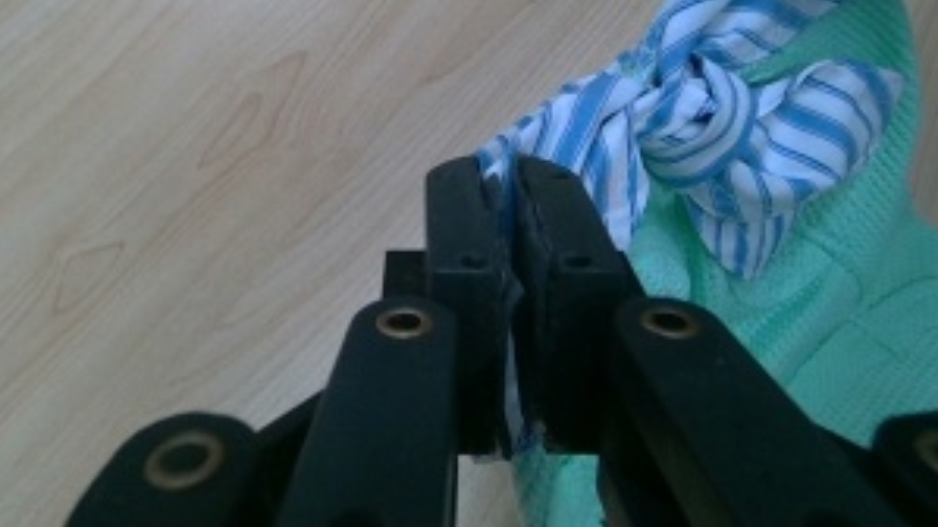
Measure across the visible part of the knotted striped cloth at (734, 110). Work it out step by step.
True span ≈ 4.9 cm
Opposite edges: (652, 24), (815, 195)
Span in pixels = √((815 − 652)² + (195 − 24)²) = 236 px
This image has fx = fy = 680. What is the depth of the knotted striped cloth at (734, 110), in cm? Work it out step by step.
Depth = focal length × true span / span in pixels = 680 × 4.9 / 236 = 14.1 cm
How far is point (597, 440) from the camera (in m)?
0.079
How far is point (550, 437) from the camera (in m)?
0.080
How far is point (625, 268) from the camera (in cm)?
7.5
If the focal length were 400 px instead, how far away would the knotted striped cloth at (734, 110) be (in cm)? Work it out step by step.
Depth = focal length × true span / span in pixels = 400 × 4.9 / 236 = 8.3 cm
